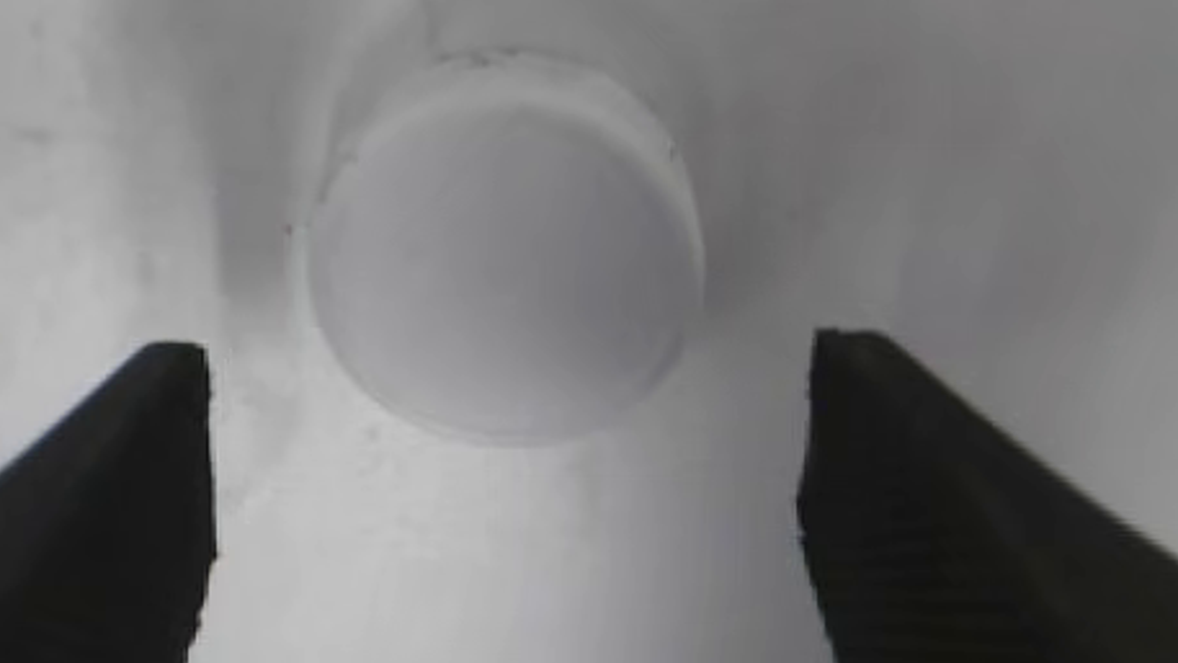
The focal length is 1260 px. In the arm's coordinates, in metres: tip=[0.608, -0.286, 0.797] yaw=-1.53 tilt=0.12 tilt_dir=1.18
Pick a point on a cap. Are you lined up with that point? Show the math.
Cap: at (506, 261)
Going straight down, the gripper lands at: (515, 410)
Offset right in the image: about 0.000 m
Offset up in the image: about 0.015 m
Image right, in the arm's axes = (cos(yaw), sin(yaw)) = (cos(-1.53), sin(-1.53)) = (0.041, -0.999)
Image up, in the arm's axes = (-sin(yaw), cos(yaw)) = (0.999, 0.041)
Move = offset right * image right + offset up * image up = 0.000 * (0.041, -0.999) + 0.015 * (0.999, 0.041) = (0.015, 0.001) m
Target = tip + move = (0.608, -0.286) + (0.015, 0.001) = (0.623, -0.285) m
Distance to move = sqrt(0.015^2 + 0.001^2) = 0.015 m
Lined up (within 0.02 m)? 0.015 < 0.02, so yes
